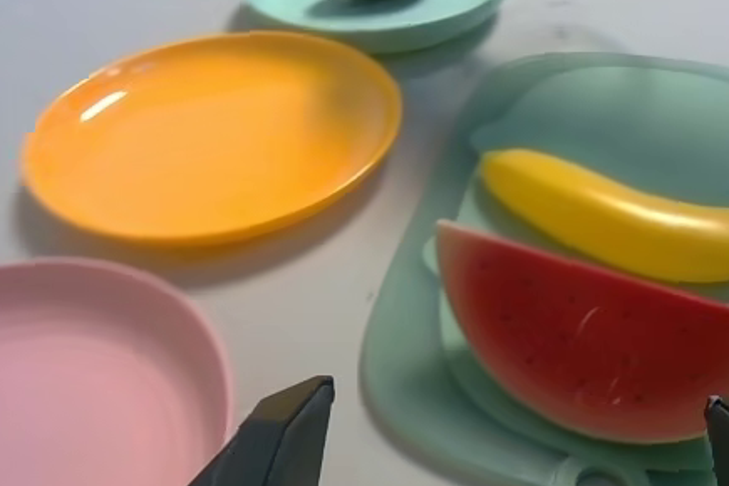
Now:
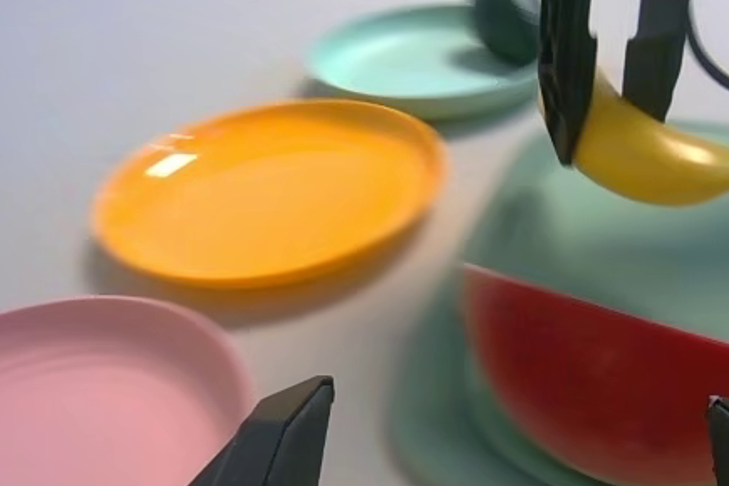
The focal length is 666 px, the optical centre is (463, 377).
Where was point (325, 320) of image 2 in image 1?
[289, 277]
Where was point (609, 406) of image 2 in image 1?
[592, 364]
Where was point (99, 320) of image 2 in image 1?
[47, 287]
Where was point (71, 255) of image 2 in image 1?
[4, 210]
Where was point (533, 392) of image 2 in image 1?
[516, 352]
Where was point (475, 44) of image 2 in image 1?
out of view
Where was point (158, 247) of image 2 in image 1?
[98, 201]
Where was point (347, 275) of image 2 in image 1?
[307, 228]
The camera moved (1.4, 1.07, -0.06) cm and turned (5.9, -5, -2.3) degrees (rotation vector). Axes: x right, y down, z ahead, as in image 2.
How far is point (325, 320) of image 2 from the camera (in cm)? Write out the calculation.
In image 1: (289, 277)
Lens distortion: small
Without the rotation = (289, 277) rotated by (-5.9, 5, 2.3) degrees = (354, 342)
Parallax in x = 354 − 325 = 29 px
Pixels from centre = 354 − 463 = -109 px
Depth = (focal length × move right − pixels from centre × move ahead) ÷ parallax = (666 × 1.4 − (-109) × (-0.06)) ÷ 29 = (932.4 − 6.54) ÷ 29 = 925.86 ÷ 29 = 31.9 cm
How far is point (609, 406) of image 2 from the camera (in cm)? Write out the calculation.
In image 1: (592, 364)
Lens distortion: small
Without the rotation = (592, 364) rotated by (-5.9, 5, 2.3) degrees = (653, 440)
Parallax in x = 653 − 609 = 44 px
Pixels from centre = 653 − 463 = 190 px
Depth = (focal length × move right − pixels from centre × move ahead) ÷ parallax = (666 × 1.4 − 190 × (-0.06)) ÷ 44 = (932.4 − (-11.4)) ÷ 44 = 943.8 ÷ 44 = 21.4 cm
